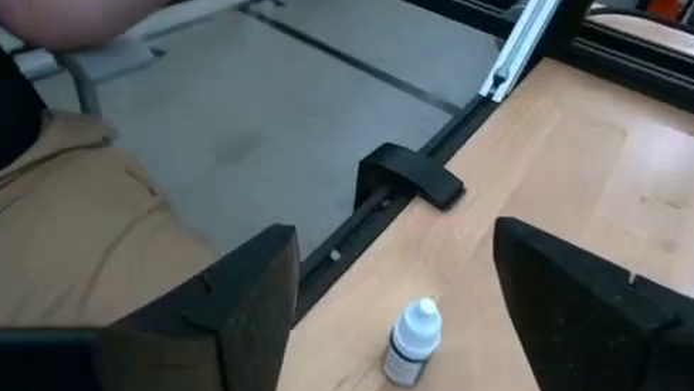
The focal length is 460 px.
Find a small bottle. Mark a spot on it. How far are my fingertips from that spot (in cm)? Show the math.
Where the fingertips would meet: pixel (399, 234), depth ≈ 10.9 cm
Small bottle: pixel (419, 323), depth ≈ 16.8 cm
Ahead = object depth - fingertip depth = 16.8 - 10.9 = 5.9 cm
Right of the fingertips ≈ 1.3 cm
Down from the fingertips ≈ 4.2 cm
Total distance = sqrt(ahead^2 + right^2 + down^2) = sqrt(5.9^2 + 1.3^2 + 4.2^2) = 7.4 cm
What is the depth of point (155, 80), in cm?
167.6
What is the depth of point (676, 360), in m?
0.055
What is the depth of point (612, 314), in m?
0.066
